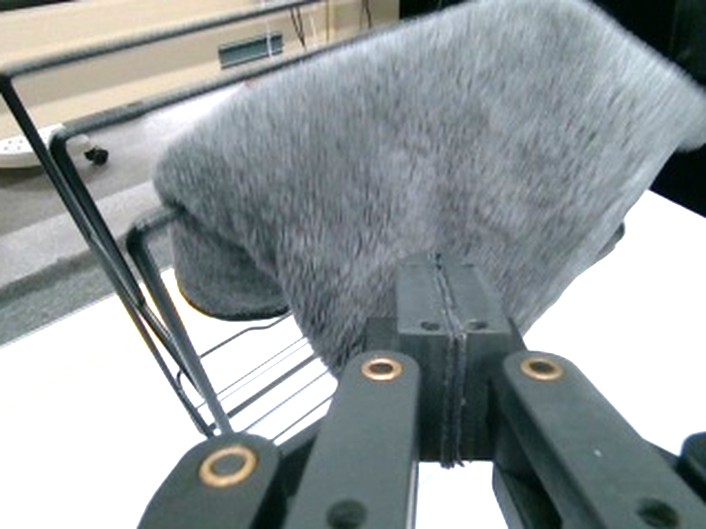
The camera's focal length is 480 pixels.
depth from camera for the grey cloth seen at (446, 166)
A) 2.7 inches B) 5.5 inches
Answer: B)
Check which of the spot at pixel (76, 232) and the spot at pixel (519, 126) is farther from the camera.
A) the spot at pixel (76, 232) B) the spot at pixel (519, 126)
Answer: A)
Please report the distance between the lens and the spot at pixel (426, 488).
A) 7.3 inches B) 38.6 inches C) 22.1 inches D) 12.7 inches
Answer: D)
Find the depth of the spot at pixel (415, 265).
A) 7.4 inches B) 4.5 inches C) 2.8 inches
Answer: B)
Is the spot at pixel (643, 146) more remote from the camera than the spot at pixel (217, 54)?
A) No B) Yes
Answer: A)
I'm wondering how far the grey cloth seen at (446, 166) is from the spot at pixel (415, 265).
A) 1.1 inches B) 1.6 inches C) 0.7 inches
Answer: B)
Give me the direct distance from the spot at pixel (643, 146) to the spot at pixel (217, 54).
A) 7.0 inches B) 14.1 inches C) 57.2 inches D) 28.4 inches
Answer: C)
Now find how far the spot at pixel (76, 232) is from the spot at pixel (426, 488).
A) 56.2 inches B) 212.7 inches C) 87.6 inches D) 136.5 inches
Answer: A)
